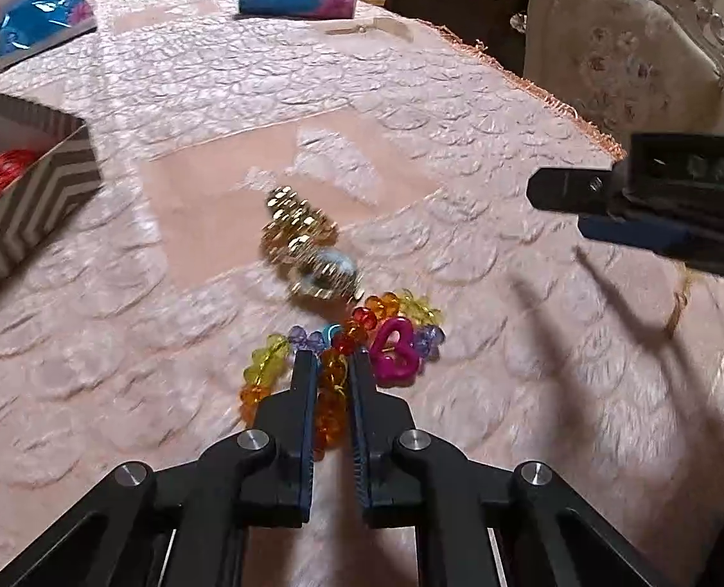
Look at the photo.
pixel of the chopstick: Chopstick not found.
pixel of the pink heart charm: x=395, y=353
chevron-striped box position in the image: x=33, y=231
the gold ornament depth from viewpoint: 153 millimetres.
